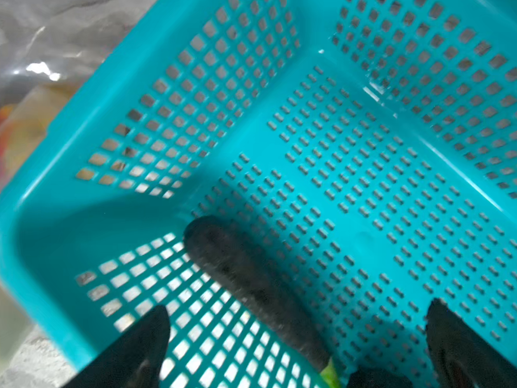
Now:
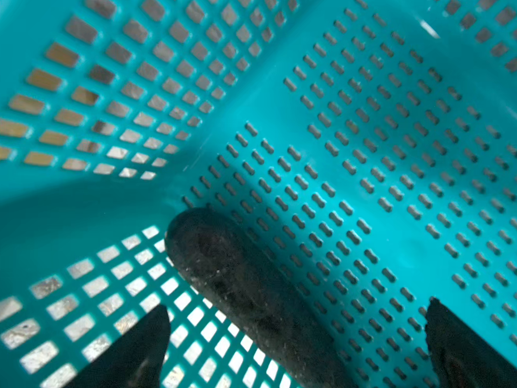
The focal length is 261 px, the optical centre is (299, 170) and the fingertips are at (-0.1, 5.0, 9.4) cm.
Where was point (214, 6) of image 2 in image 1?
[221, 80]
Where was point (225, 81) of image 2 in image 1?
[226, 125]
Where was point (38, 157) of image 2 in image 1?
[107, 178]
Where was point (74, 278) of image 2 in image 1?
[104, 273]
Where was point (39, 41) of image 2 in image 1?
[126, 108]
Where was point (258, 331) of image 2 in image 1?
[254, 301]
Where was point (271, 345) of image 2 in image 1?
[264, 311]
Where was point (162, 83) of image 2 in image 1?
[186, 128]
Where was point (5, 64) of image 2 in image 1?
[107, 122]
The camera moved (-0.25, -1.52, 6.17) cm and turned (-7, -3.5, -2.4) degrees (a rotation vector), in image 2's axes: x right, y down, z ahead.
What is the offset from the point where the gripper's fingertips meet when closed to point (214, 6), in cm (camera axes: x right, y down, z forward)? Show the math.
In image 1: (221, 80)
Lens distortion: small
Without the rotation = (221, 80) rotated by (7, 3.5, 2.4) degrees = (239, 41)
Shift in y = 41 - 6 = 35 px
Pixels from centre = 41 - 170 = -129 px
Depth = (focal length · move down - pixels from centre · move ahead) / shift = (261 · (-1.52) - (-129) · 6.17) / 35 = (-396.72 - (-795.93)) / 35 = 399.21 / 35 = 11.4 cm
Right of the camera ≈ -3.7 cm
Down from the camera ≈ -6.7 cm
Offset = (right, down, depth) - fingertips = (-3.7, -6.7, 11.4) - (-0.1, 5.0, 9.4) = (-3.6, -11.7, 2.0) cm
Is that point where the fingertips would close? no
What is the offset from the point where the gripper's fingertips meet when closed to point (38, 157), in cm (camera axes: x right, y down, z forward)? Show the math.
In image 1: (107, 178)
Lens distortion: small
Without the rotation = (107, 178) rotated by (7, 3.5, 2.4) degrees = (130, 139)
Shift in x = 130 - 38 = 92 px
Pixels from centre = 130 - 299 = -169 px
Depth = (focal length · move right - pixels from centre · move ahead) / shift = (261 · (-0.25) - (-169) · 6.17) / 92 = (-65.25 - (-1042.73)) / 92 = 977.48 / 92 = 10.6 cm
Right of the camera = (x - centre x) · depth / focal length = (38 - 299) · 10.6 / 261 = -10.6 cm
Down from the camera = (y - centre y) · depth / focal length = (157 - 170) · 10.6 / 261 = -0.5 cm
Offset = (right, down, depth) - fingertips = (-10.6, -0.5, 10.6) - (-0.1, 5.0, 9.4) = (-10.5, -5.5, 1.2) cm
Is that point where the fingertips would close? no
